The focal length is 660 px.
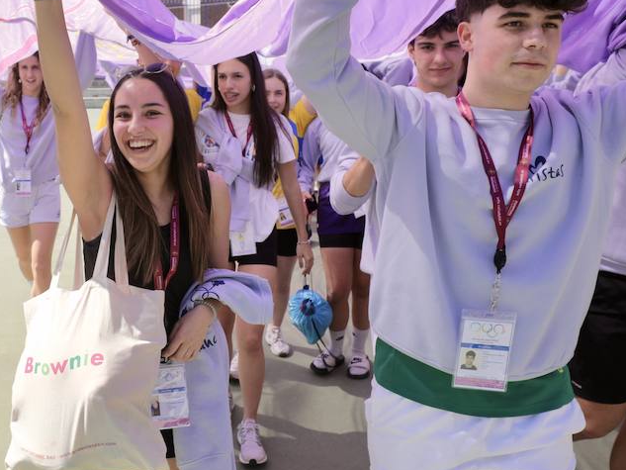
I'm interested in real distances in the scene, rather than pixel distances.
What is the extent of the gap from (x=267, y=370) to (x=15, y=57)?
8.39ft

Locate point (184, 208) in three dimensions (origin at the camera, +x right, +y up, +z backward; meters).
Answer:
(-0.42, 0.09, -2.10)

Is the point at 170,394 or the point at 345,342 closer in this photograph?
the point at 170,394

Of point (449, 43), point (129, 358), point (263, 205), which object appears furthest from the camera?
point (263, 205)

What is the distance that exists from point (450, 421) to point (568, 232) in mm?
568

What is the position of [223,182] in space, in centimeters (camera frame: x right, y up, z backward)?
(-32, 18, -228)

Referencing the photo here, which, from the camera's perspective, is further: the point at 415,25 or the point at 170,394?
the point at 415,25

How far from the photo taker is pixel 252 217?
3.54 metres

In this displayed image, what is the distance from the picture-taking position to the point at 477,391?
1.84m

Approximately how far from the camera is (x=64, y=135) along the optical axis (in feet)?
6.00

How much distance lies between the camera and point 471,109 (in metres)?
1.88

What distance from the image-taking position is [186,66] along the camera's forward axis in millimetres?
4312

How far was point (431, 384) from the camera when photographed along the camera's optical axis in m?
1.84

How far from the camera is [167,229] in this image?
2.09 metres

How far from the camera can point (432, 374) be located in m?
1.85

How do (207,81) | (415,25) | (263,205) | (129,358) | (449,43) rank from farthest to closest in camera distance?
(207,81)
(263,205)
(449,43)
(415,25)
(129,358)

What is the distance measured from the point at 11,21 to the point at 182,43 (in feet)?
4.86

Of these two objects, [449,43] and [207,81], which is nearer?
[449,43]

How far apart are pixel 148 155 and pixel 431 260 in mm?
888

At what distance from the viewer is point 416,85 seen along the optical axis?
3.35m

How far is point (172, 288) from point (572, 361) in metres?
1.79

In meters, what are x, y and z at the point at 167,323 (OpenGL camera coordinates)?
(-0.46, -0.28, -2.04)

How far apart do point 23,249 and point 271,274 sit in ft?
6.60
